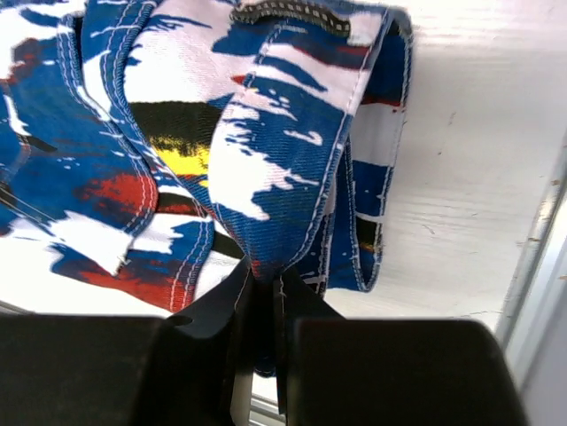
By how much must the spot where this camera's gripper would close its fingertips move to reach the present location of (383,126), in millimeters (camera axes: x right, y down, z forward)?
(61, -67, 41)

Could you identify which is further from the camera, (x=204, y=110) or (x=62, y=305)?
(x=62, y=305)

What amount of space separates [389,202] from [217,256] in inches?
4.67

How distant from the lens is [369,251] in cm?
21.1

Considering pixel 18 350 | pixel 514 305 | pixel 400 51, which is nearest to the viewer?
pixel 18 350

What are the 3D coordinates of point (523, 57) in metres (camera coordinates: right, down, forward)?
(0.113, -0.076, 0.162)

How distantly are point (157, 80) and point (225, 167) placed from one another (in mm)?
53

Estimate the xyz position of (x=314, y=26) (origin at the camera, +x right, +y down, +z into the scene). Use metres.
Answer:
(0.011, -0.067, 0.121)

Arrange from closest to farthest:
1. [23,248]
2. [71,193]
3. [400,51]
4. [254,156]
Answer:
[254,156] < [400,51] < [71,193] < [23,248]

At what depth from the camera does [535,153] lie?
0.575 feet

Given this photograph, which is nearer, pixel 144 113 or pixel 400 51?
pixel 144 113

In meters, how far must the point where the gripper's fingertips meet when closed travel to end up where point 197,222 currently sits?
0.10

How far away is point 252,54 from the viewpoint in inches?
4.69

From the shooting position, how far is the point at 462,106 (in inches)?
7.03

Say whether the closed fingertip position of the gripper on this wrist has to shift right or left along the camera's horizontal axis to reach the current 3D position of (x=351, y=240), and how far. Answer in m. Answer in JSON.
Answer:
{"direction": "right", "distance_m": 0.046}

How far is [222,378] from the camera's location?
0.239ft

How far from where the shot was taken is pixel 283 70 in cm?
11.0

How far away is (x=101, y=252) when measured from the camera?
27.0 cm

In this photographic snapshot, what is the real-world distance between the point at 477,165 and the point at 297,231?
0.14m

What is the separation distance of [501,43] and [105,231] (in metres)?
0.27

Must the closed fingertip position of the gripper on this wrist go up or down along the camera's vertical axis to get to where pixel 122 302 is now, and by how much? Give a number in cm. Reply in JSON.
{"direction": "down", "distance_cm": 6.7}

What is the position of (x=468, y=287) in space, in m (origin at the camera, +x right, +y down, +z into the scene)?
(0.115, 0.044, 0.216)

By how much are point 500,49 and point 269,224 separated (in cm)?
14.9

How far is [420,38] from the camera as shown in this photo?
17.3cm

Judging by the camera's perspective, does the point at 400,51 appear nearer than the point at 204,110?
No

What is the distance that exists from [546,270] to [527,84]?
0.10 metres

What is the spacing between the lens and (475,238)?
202mm
